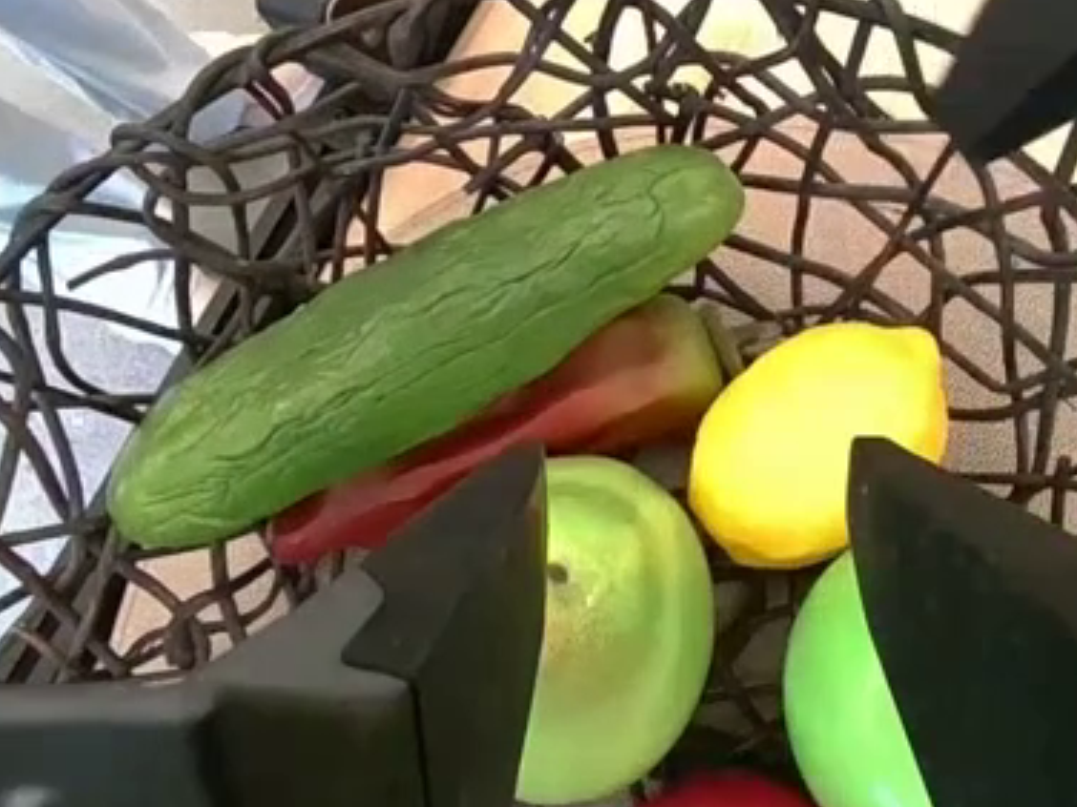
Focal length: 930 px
### Would you say the cucumber is wider than 0.7 inches?
A: No B: Yes
B

### Which horizontal direction in the frame leads the lemon to the cucumber?
A: right B: left
B

